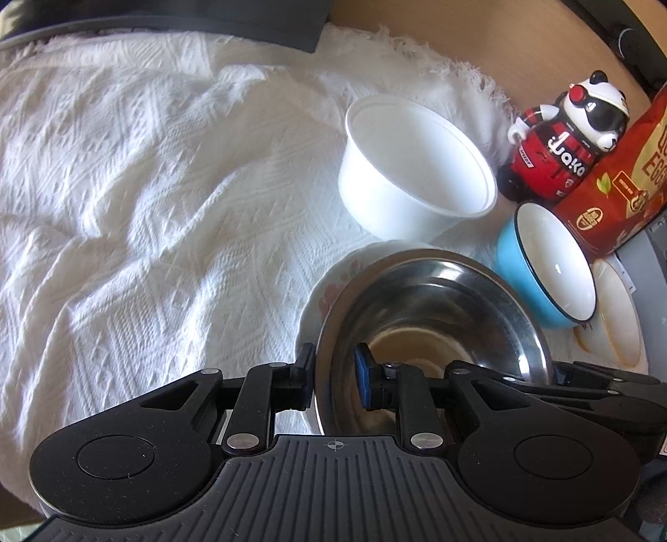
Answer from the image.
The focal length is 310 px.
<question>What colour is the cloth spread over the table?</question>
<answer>White</answer>
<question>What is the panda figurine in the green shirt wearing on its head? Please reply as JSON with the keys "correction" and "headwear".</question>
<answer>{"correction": "The panda figurine's shirt is red and black, not green.", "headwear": "red headphones and dark glasses"}</answer>
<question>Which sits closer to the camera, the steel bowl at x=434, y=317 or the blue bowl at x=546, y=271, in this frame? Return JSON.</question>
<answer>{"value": "steel bowl"}</answer>
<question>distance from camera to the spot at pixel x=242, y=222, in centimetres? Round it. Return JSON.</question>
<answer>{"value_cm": 23}</answer>
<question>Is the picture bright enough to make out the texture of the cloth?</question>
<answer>Yes, the scene is well lit and the cloth's woven texture shows clearly.</answer>
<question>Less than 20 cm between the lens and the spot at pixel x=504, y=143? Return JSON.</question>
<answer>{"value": false}</answer>
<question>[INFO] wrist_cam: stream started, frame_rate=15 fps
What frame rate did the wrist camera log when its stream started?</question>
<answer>15 fps</answer>
